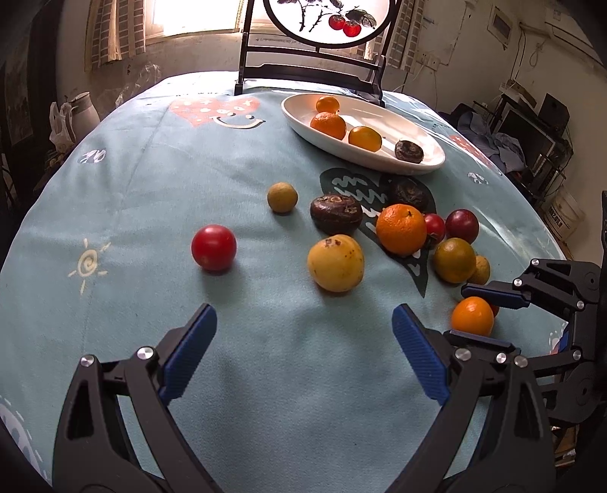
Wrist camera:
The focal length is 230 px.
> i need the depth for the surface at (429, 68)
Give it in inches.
37.2 inches or so.
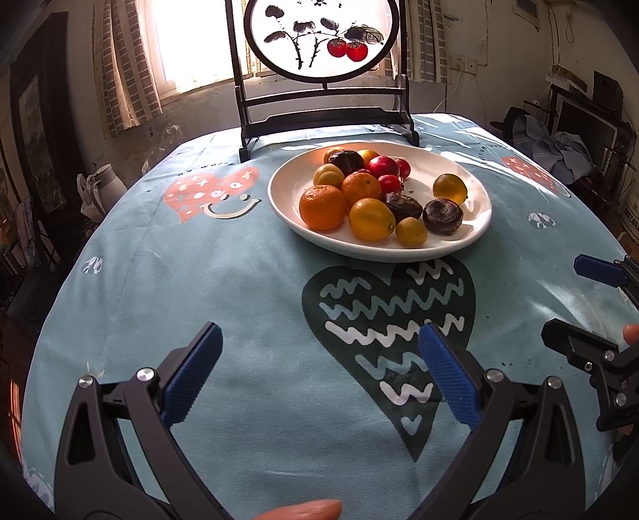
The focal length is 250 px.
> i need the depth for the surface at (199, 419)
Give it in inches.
4.8 inches or so.
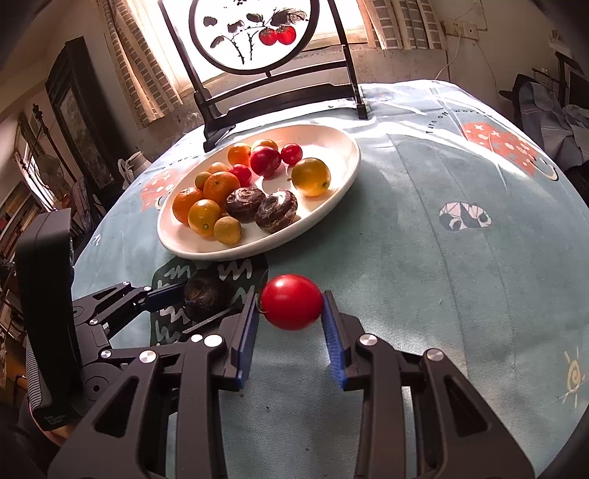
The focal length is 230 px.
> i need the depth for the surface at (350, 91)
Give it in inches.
15.2 inches or so.
